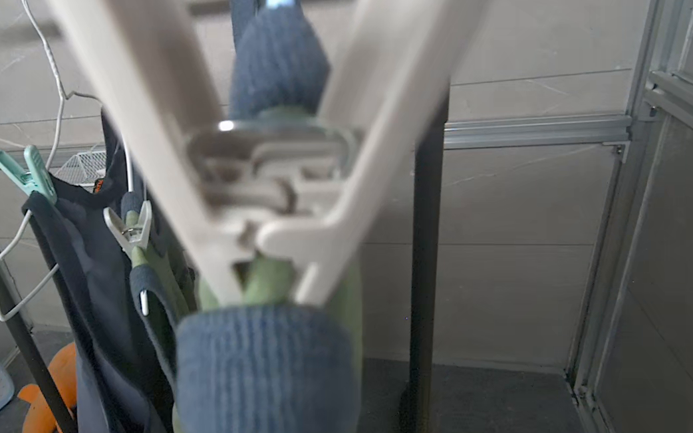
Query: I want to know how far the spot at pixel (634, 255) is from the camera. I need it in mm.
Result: 740 mm
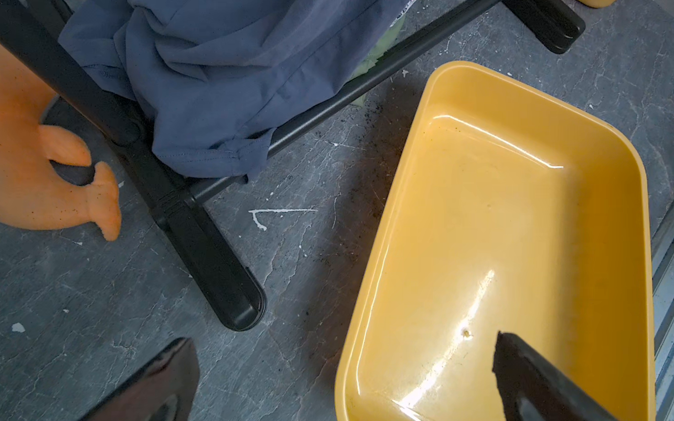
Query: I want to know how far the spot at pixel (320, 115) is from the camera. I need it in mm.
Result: 320 mm
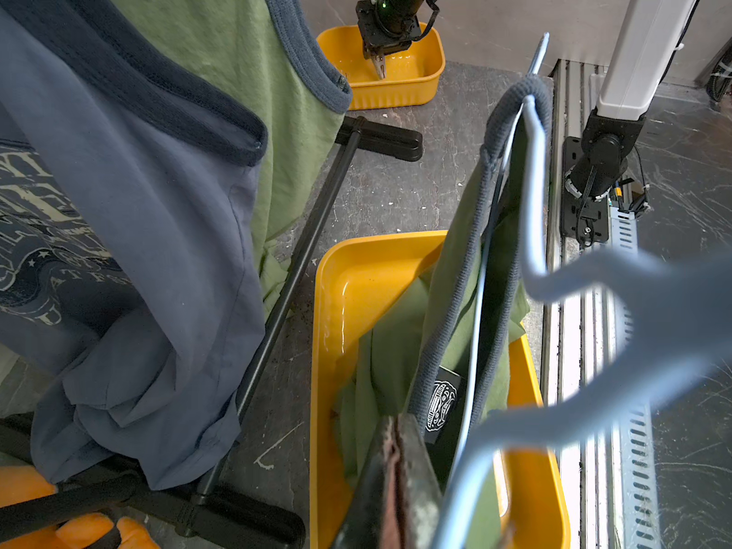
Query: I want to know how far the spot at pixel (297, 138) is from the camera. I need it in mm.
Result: 268 mm
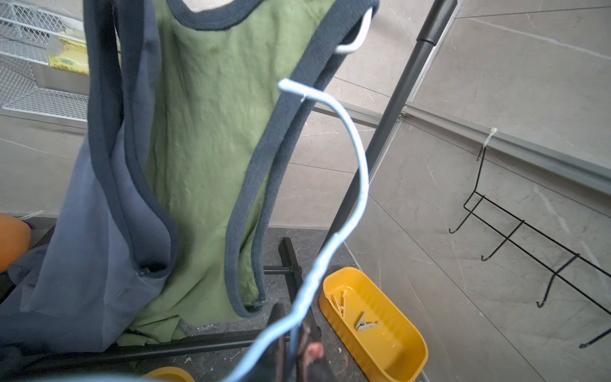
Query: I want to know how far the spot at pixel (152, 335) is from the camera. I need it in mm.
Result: 386 mm
